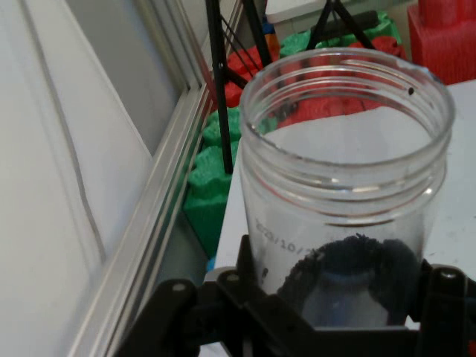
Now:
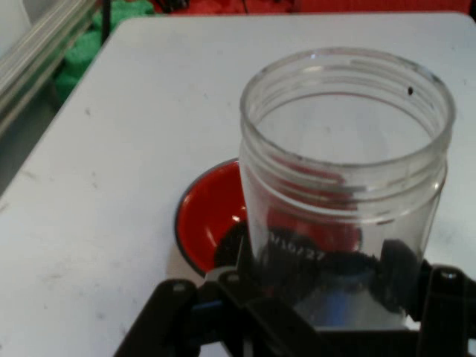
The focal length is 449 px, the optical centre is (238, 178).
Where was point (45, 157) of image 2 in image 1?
hidden
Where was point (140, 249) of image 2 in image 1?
out of view
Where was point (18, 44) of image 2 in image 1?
[146, 181]
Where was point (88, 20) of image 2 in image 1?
[199, 134]
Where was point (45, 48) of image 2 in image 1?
[173, 179]
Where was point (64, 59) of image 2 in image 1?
[189, 182]
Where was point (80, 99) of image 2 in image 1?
[231, 238]
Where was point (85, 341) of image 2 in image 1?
out of view
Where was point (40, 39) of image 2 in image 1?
[165, 170]
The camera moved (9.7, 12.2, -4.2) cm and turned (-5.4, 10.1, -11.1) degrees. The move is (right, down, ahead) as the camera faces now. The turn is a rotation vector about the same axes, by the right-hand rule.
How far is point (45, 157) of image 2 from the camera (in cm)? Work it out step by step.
In image 1: hidden, so can't triangulate
Depth ≈ 54.1 cm
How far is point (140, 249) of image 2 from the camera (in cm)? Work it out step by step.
In image 1: out of view, so can't triangulate
Depth ≈ 43.1 cm
